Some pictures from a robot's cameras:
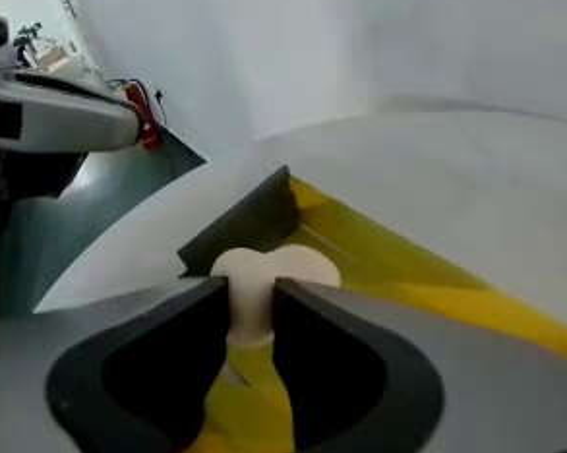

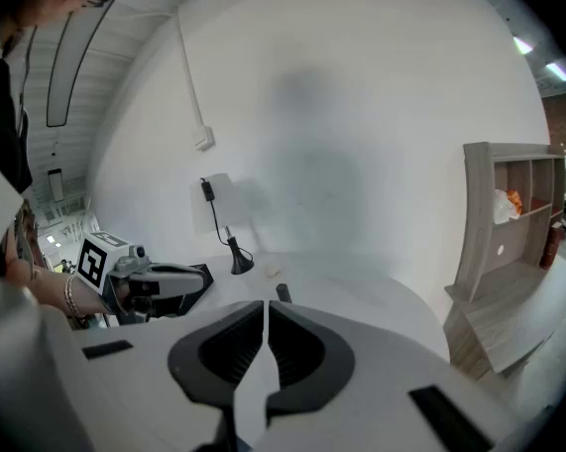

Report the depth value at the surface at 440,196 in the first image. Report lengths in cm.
20.6
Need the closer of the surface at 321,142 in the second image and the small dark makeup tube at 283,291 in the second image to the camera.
small dark makeup tube at 283,291 in the second image
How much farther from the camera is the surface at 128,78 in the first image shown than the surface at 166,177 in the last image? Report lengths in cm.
84.5
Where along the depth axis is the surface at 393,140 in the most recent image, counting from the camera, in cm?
40.6
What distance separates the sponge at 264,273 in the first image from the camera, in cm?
12.4
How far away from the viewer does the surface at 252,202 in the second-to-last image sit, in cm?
16.3
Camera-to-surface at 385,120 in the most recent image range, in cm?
39.2
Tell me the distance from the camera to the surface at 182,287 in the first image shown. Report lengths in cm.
10.4
